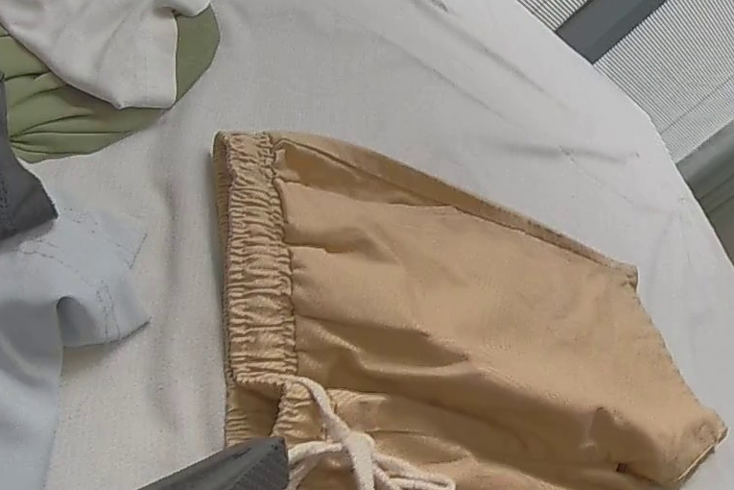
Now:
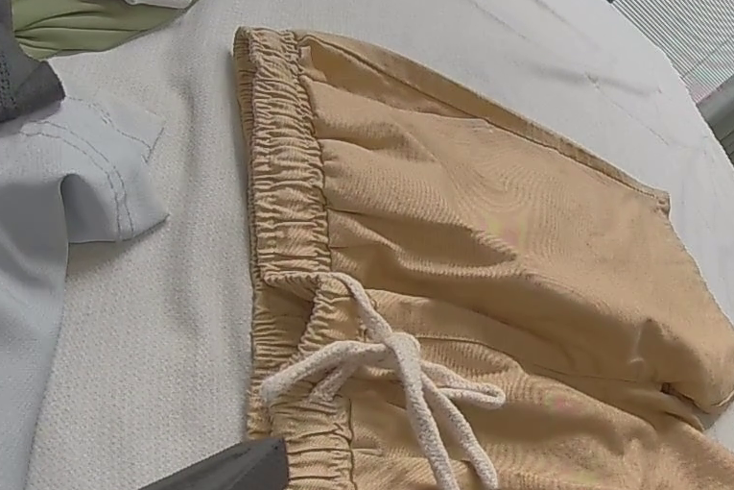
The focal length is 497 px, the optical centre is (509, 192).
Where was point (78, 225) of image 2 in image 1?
[71, 332]
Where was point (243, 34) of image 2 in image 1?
[221, 139]
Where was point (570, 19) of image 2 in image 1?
[549, 88]
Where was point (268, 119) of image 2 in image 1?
[242, 229]
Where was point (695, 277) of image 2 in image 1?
[659, 351]
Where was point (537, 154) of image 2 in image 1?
[504, 237]
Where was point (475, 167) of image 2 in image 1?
[440, 259]
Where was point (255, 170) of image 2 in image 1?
[230, 277]
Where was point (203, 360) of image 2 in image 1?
[182, 453]
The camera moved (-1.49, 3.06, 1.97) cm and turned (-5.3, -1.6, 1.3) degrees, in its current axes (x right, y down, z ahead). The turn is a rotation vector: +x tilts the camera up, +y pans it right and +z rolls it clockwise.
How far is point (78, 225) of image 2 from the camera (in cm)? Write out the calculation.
Same point in image 1: (71, 332)
Lens distortion: too large to triangulate
Depth ≈ 12.8 cm
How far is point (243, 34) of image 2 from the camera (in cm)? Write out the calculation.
Same point in image 1: (221, 139)
Lens distortion: too large to triangulate
Depth ≈ 21.9 cm
